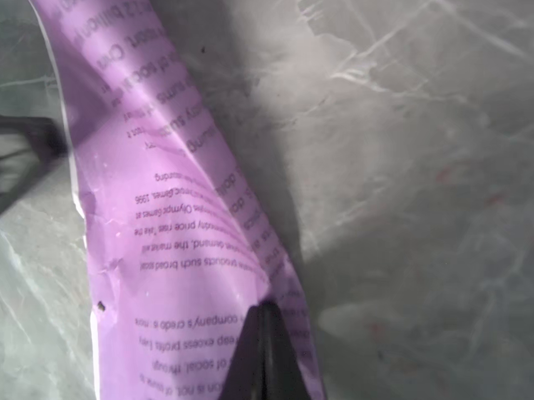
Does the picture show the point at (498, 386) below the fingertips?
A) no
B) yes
B
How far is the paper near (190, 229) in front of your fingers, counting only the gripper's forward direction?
9 mm
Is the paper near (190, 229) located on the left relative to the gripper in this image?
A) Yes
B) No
A
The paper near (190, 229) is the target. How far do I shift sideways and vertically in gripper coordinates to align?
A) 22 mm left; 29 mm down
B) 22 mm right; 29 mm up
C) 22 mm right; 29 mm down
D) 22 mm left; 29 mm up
D
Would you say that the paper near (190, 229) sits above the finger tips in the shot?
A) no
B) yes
B
